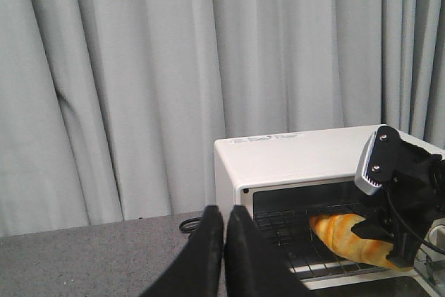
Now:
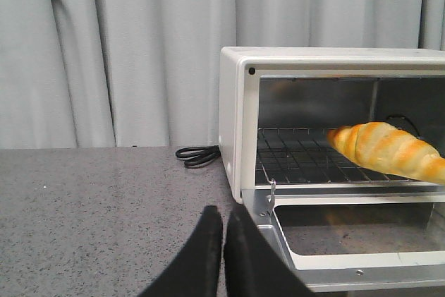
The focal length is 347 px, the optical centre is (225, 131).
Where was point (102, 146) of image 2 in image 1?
[111, 221]
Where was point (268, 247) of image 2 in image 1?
on the gripper
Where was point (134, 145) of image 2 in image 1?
[140, 217]
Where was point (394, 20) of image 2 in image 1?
[360, 89]
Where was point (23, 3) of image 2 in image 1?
[34, 108]
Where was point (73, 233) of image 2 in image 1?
out of view
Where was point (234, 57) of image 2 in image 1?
[229, 170]
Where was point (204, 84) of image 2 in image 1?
[199, 157]
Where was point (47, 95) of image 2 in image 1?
[59, 182]
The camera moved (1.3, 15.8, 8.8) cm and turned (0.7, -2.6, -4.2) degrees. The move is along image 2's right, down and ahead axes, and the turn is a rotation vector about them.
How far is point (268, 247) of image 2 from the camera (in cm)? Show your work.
Match in image 1: it moves with the camera, so can't triangulate
Depth by eye ≈ 8.5 cm
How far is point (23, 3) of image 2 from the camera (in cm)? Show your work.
Match in image 1: (34, 108)
Lens distortion: small
Without the rotation = (34, 108) rotated by (-0.7, 2.6, 4.2) degrees = (56, 100)
Parallax in y = 100 - 3 = 97 px
Pixels from centre = 100 - 131 = -31 px
Depth = (focal length * move down - pixels from centre * move ahead) / parallax = (347 * 15.8 - (-31) * 8.8) / 97 = (5482.6 - (-272.8)) / 97 = 5755.4 / 97 = 59.3 cm
